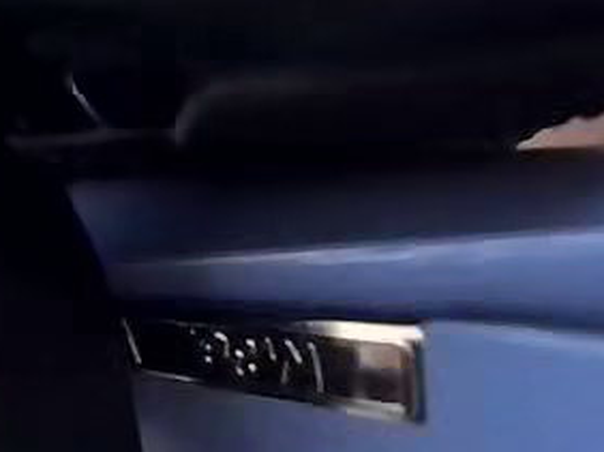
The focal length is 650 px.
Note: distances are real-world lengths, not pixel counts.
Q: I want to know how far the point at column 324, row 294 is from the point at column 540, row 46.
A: About 2.7 centimeters apart.
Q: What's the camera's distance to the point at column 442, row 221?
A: That's 6.1 centimeters.
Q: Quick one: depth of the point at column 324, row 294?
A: It's roughly 6.3 centimeters from the lens.
